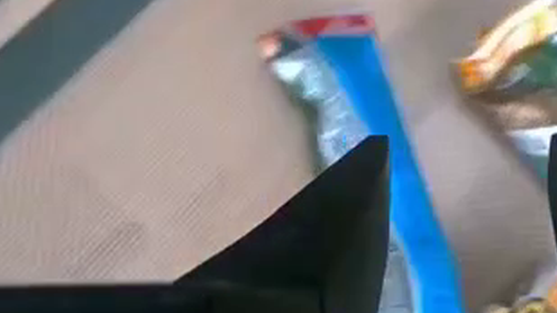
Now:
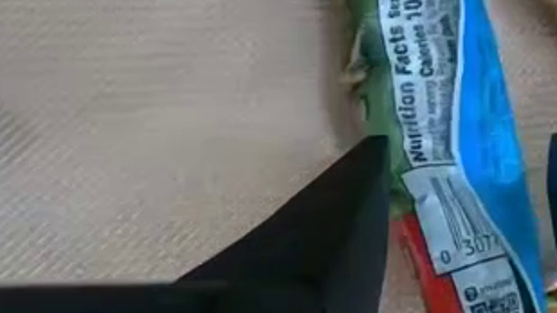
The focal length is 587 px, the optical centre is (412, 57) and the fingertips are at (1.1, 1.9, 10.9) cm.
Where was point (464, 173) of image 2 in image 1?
[405, 252]
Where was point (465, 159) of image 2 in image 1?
[406, 241]
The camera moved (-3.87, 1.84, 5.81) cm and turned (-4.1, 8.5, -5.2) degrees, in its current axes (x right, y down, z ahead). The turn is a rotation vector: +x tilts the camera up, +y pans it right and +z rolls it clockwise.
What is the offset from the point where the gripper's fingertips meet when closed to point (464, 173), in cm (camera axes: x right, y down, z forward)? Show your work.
Same point in image 1: (405, 252)
Lens distortion: small
Without the rotation = (405, 252) rotated by (4.1, -8.5, 5.2) degrees = (302, 204)
Parallax in x = 302 − 464 = -162 px
Pixels from centre = 302 − 412 = -110 px
Depth = (focal length × move right − pixels from centre × move ahead) ÷ parallax = (587 × (-3.87) − (-110) × 5.81) ÷ (-162) = (-2271.69 − (-639.1)) ÷ (-162) = -1632.59 ÷ (-162) = 10.1 cm
Right of the camera = (x − centre x) × depth ÷ focal length = (464 − 412) × 10.1 ÷ 587 = 0.9 cm
Down from the camera = (y − centre y) × depth ÷ focal length = (173 − 57) × 10.1 ÷ 587 = 2.0 cm
From the fingertips = (right, down, depth) − fingertips = (0.9, 2.0, 10.1) − (1.1, 1.9, 10.9) = (-0.2, 0.1, -0.8) cm
Is that point where the fingertips would close? yes
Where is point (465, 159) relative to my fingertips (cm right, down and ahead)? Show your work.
Same point in image 1: (406, 241)
Lens distortion: small
Without the rotation = (406, 241) rotated by (4.1, -8.5, 5.2) degrees = (304, 193)
Parallax in x = 304 − 465 = -161 px
Pixels from centre = 304 − 412 = -108 px
Depth = (focal length × move right − pixels from centre × move ahead) ÷ parallax = (587 × (-3.87) − (-108) × 5.81) ÷ (-161) = (-2271.69 − (-627.48)) ÷ (-161) = -1644.21 ÷ (-161) = 10.2 cm
Right of the camera = (x − centre x) × depth ÷ focal length = (465 − 412) × 10.2 ÷ 587 = 0.9 cm
Down from the camera = (y − centre y) × depth ÷ focal length = (159 − 57) × 10.2 ÷ 587 = 1.8 cm
From the fingertips = (right, down, depth) − fingertips = (0.9, 1.8, 10.2) − (1.1, 1.9, 10.9) = (-0.2, -0.1, -0.7) cm
Is that point where the fingertips would close? yes
